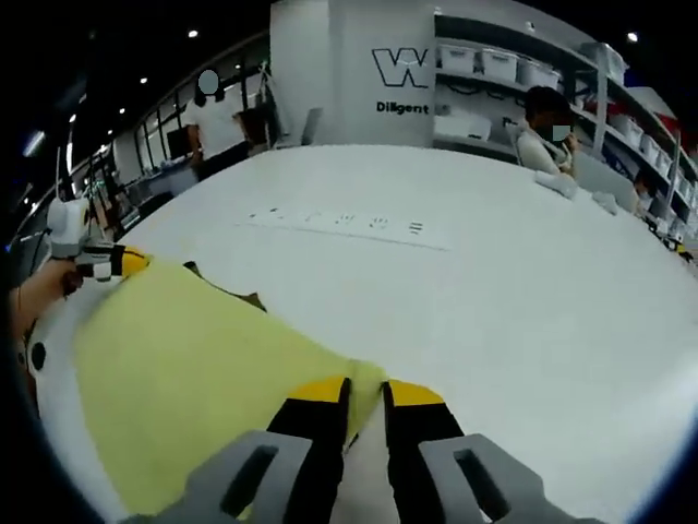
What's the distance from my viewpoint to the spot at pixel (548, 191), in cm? 41.0cm
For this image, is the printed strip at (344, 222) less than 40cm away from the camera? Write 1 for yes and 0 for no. 1
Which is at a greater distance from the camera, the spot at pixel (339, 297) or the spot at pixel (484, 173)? The spot at pixel (484, 173)
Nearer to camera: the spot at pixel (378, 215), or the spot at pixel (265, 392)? The spot at pixel (265, 392)
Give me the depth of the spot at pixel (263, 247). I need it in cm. 24.1cm
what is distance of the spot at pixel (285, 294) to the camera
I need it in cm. 18.4cm
